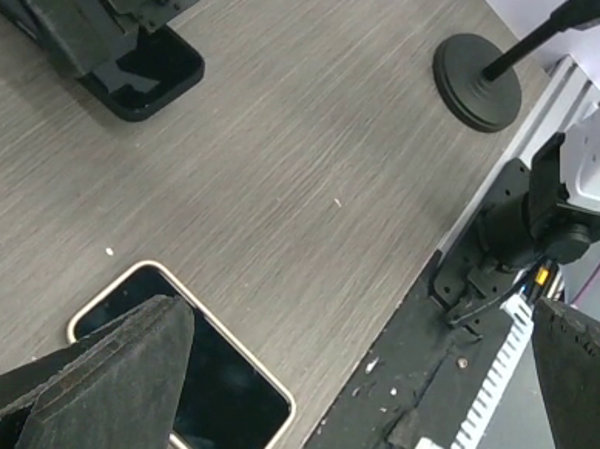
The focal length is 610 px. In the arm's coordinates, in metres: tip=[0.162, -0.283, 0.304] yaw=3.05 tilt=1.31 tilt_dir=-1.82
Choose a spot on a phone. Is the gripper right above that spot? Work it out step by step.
Phone: pixel (236, 409)
Spot straight below the gripper: (128, 416)
Gap right in the image ≈ 0.067 m
Gap up in the image ≈ 0.007 m
Image right, in the arm's axes = (cos(yaw), sin(yaw)) = (cos(3.05), sin(3.05)) = (-0.996, 0.091)
Image up, in the arm's axes = (-sin(yaw), cos(yaw)) = (-0.091, -0.996)
Move = gap right * image right + gap up * image up = 0.067 * (-0.996, 0.091) + 0.007 * (-0.091, -0.996) = (-0.067, -0.001) m
New position = tip + move = (0.162, -0.283) + (-0.067, -0.001) = (0.095, -0.284) m
Distance to move = sqrt((-0.067)^2 + (-0.001)^2) = 0.067 m
Lined up (within 0.02 m)? 0.067 >= 0.02, so no
